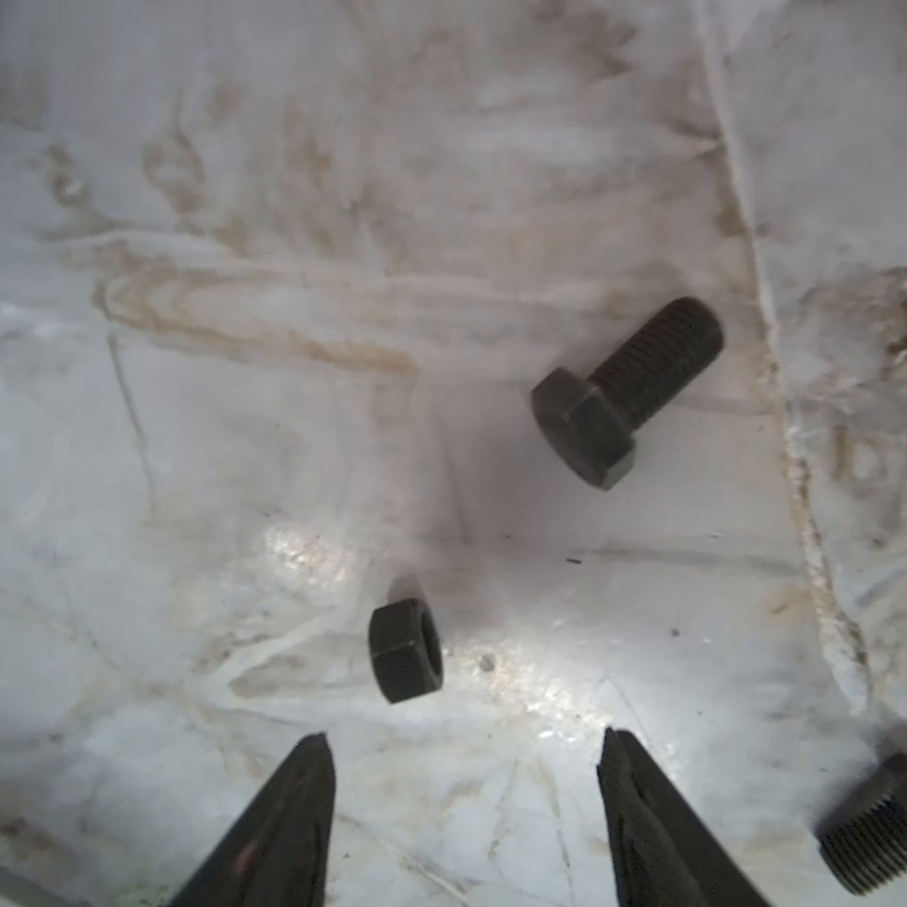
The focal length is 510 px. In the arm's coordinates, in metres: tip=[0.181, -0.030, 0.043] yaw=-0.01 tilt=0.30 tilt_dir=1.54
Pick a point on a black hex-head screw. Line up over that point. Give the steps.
Black hex-head screw: pixel (594, 410)
Going straight down, the gripper lands at: (465, 649)
Gap right in the image ≈ 0.026 m
Gap up in the image ≈ 0.060 m
Image right, in the arm's axes = (cos(yaw), sin(yaw)) = (cos(-0.01), sin(-0.01)) = (1.000, -0.010)
Image up, in the arm's axes = (-sin(yaw), cos(yaw)) = (0.010, 1.000)
Move = gap right × image right + gap up × image up = 0.026 × (1.000, -0.010) + 0.060 × (0.010, 1.000) = (0.027, 0.060) m
Target = tip + move = (0.181, -0.030) + (0.027, 0.060) = (0.208, 0.030) m
Distance to move = √(0.027² + 0.060²) = 0.066 m
Lined up before moving (within 0.02 m)? 0.066 ≥ 0.02, so no
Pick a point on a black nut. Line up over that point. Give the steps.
Black nut: pixel (402, 625)
Going straight down, the gripper lands at: (465, 649)
Gap right in the image ≈ -0.014 m
Gap up in the image ≈ 0.014 m
Image right, in the arm's axes = (cos(yaw), sin(yaw)) = (cos(-0.01), sin(-0.01)) = (1.000, -0.010)
Image up, in the arm's axes = (-sin(yaw), cos(yaw)) = (0.010, 1.000)
Move = gap right × image right + gap up × image up = -0.014 × (1.000, -0.010) + 0.014 × (0.010, 1.000) = (-0.014, 0.014) m
Target = tip + move = (0.181, -0.030) + (-0.014, 0.014) = (0.167, -0.016) m
Distance to move = √((-0.014)² + 0.014²) = 0.01980 m
Lined up before moving (within 0.02 m)? 0.01980 < 0.02, so yes
